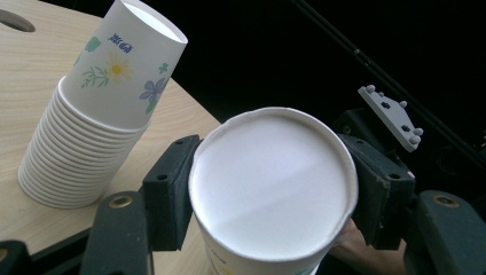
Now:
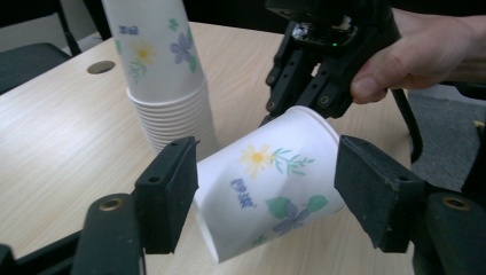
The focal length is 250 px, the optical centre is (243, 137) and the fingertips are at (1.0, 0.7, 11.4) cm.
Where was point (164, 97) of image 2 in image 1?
[99, 117]
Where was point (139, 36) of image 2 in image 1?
[127, 55]
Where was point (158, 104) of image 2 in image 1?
[88, 119]
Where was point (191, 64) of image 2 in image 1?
[150, 106]
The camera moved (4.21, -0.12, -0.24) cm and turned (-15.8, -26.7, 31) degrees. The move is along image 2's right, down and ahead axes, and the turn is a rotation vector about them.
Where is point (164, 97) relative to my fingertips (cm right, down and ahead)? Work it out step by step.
Same point in image 1: (99, 117)
Lens distortion: small
Corrected for the turn = (99, 117) rotated by (15.8, 26.7, -31) degrees = (214, 95)
Disparity in x = 214 - 164 = 50 px
Pixels from centre = 214 - 243 = -29 px
Depth = (focal length · move right - pixels from centre · move ahead) / disparity = (250 · 4.21 - (-29) · (-0.24)) / 50 = (1052.5 - 6.96) / 50 = 1045.54 / 50 = 20.9 cm
Right of the camera = (x - centre x) · depth / focal length = (164 - 243) · 20.9 / 250 = -6.6 cm
Down from the camera = (y - centre y) · depth / focal length = (97 - 137) · 20.9 / 250 = -3.3 cm
From the fingertips = (right, down, depth) - fingertips = (-6.6, -3.3, 20.9) - (1.0, 0.7, 11.4) = (-7.6, -4.0, 9.5) cm
Between the fingers? no
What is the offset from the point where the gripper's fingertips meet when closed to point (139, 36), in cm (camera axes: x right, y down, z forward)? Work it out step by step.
Same point in image 1: (127, 55)
Lens distortion: small
Corrected for the turn = (127, 55) rotated by (15.8, 26.7, -31) degrees = (200, 32)
Disparity in x = 200 - 139 = 61 px
Pixels from centre = 200 - 243 = -43 px
Depth = (focal length · move right - pixels from centre · move ahead) / disparity = (250 · 4.21 - (-43) · (-0.24)) / 61 = (1052.5 - 10.32) / 61 = 1042.18 / 61 = 17.1 cm
Right of the camera = (x - centre x) · depth / focal length = (139 - 243) · 17.1 / 250 = -7.1 cm
Down from the camera = (y - centre y) · depth / focal length = (36 - 137) · 17.1 / 250 = -6.9 cm
From the fingertips = (right, down, depth) - fingertips = (-7.1, -6.9, 17.1) - (1.0, 0.7, 11.4) = (-8.1, -7.6, 5.7) cm
Between the fingers? no
